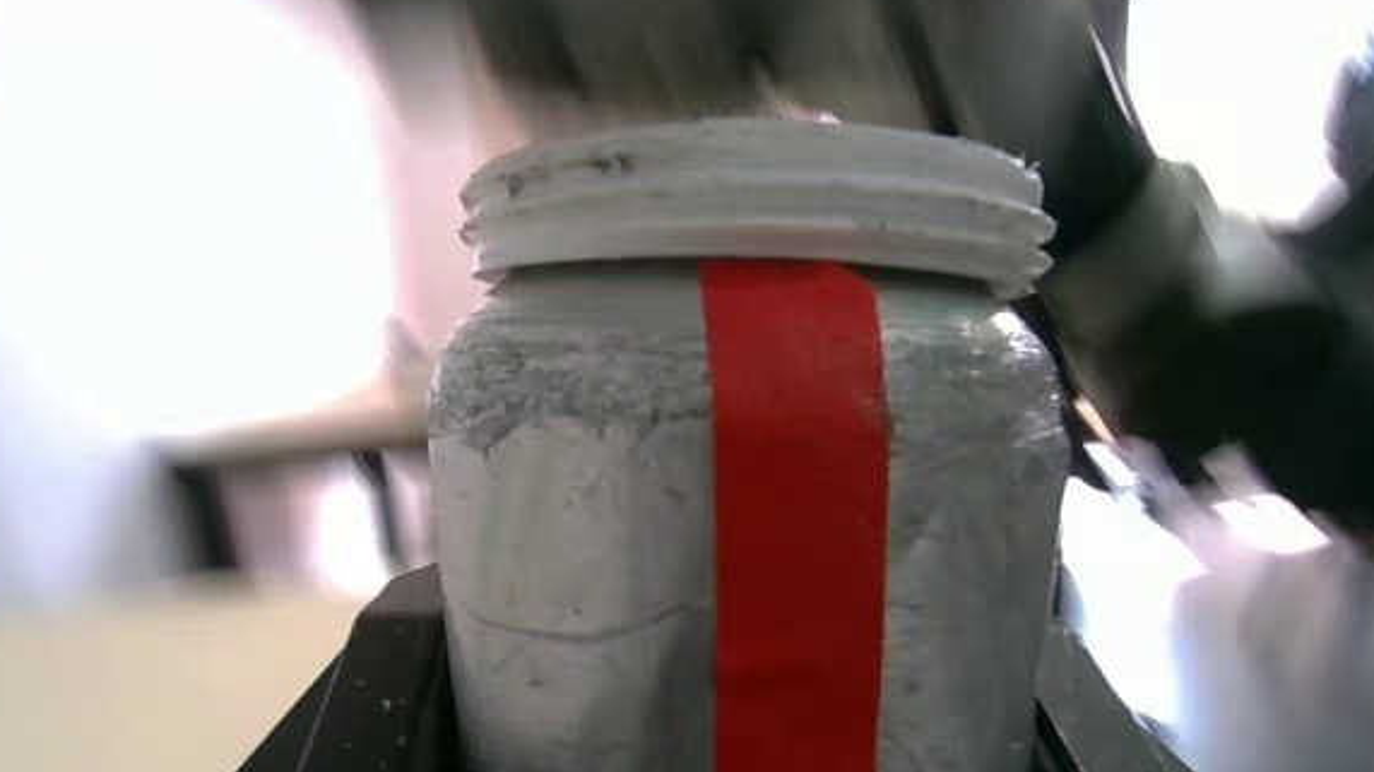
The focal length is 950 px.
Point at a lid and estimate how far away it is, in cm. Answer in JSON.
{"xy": [756, 188], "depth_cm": 5.8}
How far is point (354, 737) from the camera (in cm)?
6.5
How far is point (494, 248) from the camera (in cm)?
6.7
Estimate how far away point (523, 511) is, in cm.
6.0
